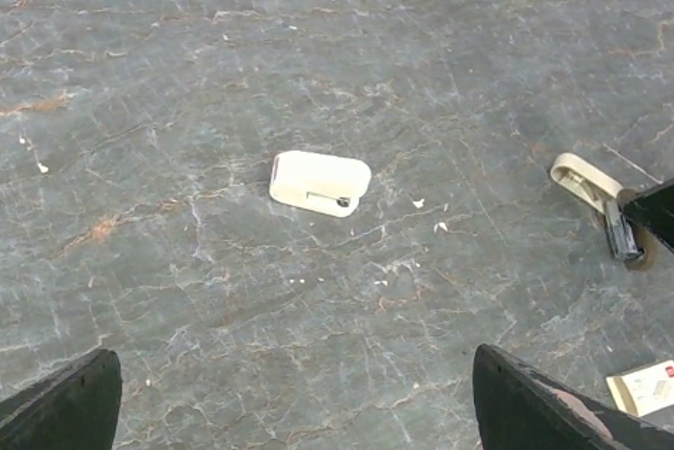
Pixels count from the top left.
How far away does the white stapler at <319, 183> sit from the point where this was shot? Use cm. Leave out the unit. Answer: 41.7
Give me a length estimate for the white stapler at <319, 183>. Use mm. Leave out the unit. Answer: 65
